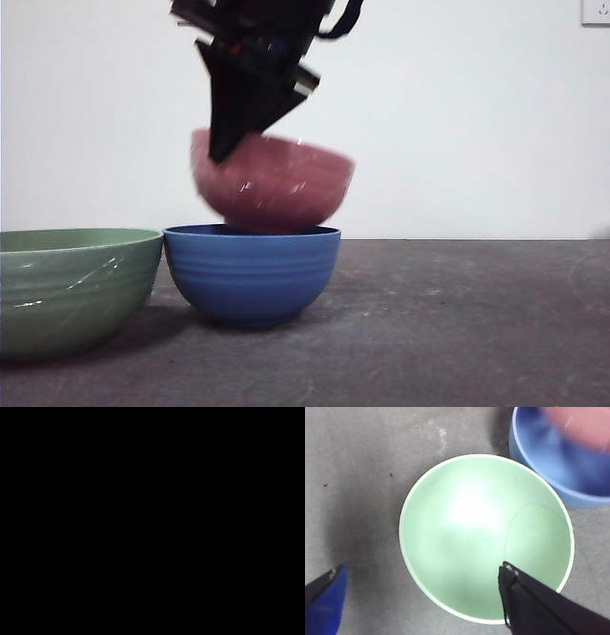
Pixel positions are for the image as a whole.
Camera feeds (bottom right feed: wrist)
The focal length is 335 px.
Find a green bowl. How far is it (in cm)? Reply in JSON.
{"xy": [484, 535], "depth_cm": 35.9}
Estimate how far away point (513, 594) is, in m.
0.116
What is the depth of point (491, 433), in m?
0.423
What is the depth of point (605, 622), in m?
0.086
